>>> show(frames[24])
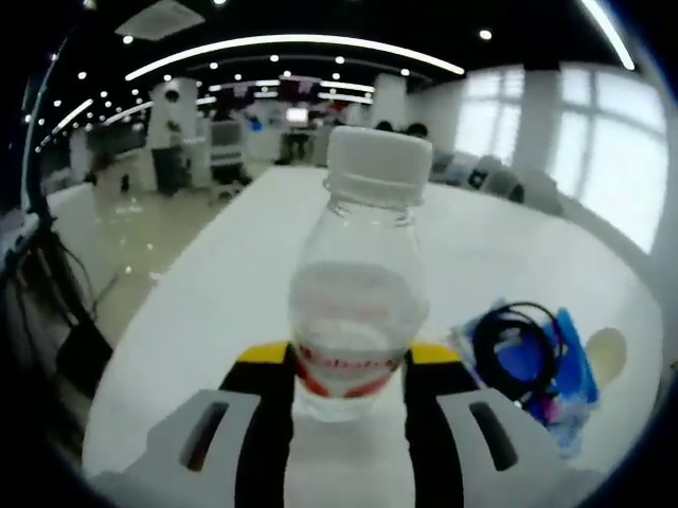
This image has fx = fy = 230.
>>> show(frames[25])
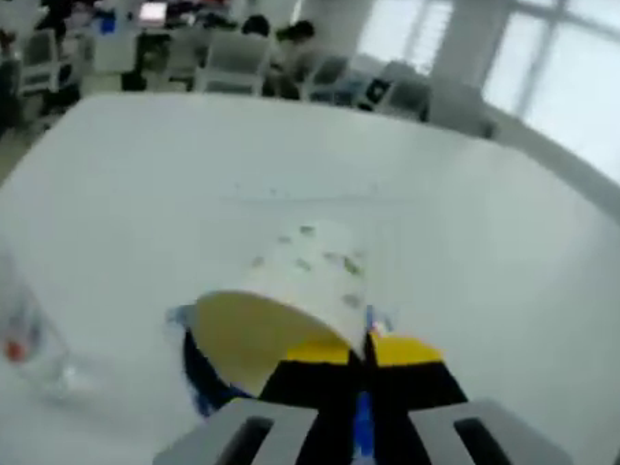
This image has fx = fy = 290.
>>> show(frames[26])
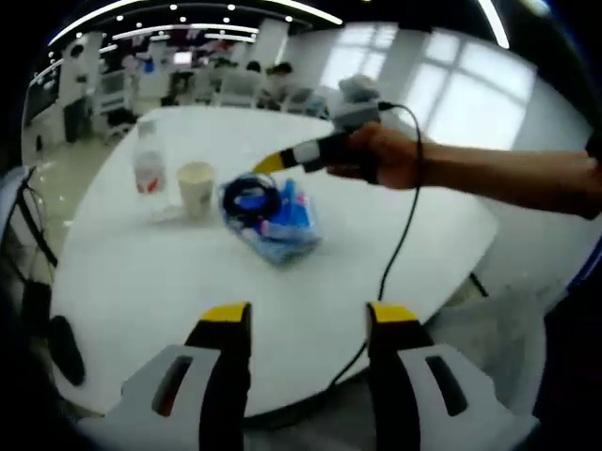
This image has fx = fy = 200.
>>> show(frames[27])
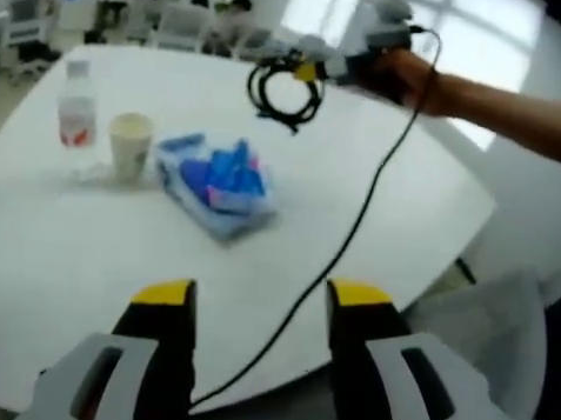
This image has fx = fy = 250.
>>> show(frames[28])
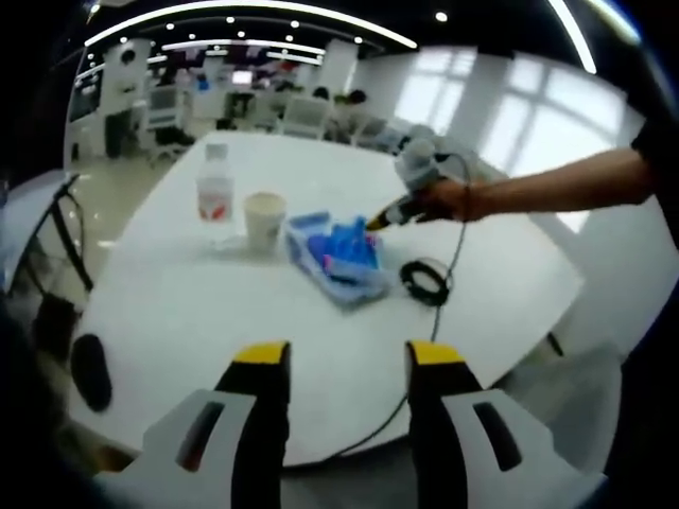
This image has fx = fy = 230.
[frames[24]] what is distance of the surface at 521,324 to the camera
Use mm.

187 mm

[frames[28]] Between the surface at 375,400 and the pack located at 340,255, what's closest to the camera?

the surface at 375,400

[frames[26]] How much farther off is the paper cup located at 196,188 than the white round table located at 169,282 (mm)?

50 mm

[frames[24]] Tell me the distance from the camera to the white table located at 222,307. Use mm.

213 mm

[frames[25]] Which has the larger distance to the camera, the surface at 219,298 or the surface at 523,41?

the surface at 523,41

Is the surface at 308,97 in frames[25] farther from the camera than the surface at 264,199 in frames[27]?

yes

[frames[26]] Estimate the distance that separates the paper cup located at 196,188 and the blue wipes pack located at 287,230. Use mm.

159 mm

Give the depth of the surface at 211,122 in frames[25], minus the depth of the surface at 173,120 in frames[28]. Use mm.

-995 mm

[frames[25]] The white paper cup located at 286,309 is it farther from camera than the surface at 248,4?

no

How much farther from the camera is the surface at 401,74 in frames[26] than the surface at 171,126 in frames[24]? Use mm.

295 mm

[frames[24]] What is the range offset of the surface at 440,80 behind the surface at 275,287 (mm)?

3741 mm

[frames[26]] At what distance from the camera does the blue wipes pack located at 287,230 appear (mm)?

317 mm

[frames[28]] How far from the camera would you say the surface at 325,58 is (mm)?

4044 mm

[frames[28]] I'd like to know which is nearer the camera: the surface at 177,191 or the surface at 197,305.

the surface at 197,305

